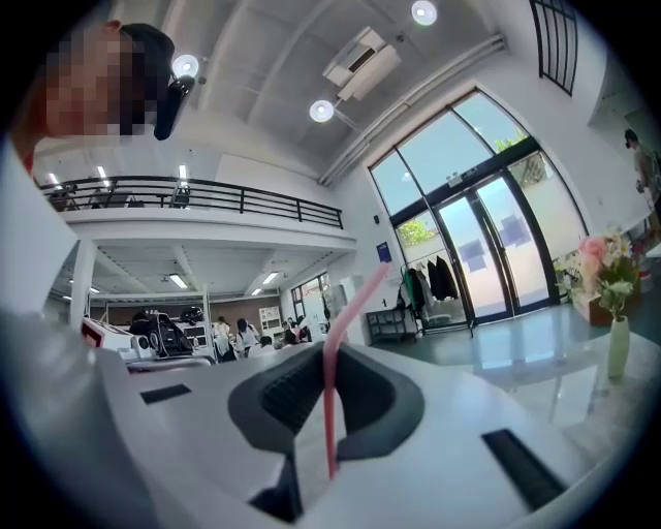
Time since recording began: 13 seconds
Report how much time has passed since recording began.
13 seconds have passed since recording began.
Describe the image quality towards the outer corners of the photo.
Dark and blurry.
In this picture, how far from the camera is the point at 240,132? Reply in plain English.
From where the picture was taken, the point at 240,132 is about 3.07 meters away.
Distance of the point at 340,196 from camera < 8.1 meters?
yes
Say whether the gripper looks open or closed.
The gripper looks closed or nearly closed, with its jaws around a thin pink object.
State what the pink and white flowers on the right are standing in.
The flowers are standing in a pale green vase.
Say the depth of the point at 215,272. Reply in plain English.
The point at 215,272 has a depth from the camera of 3.77 meters.
From this vantage point, how far off is the railed mezzanine at 207,196? Reply in plain English.
The depth at the railed mezzanine at 207,196 is 2.36 meters.
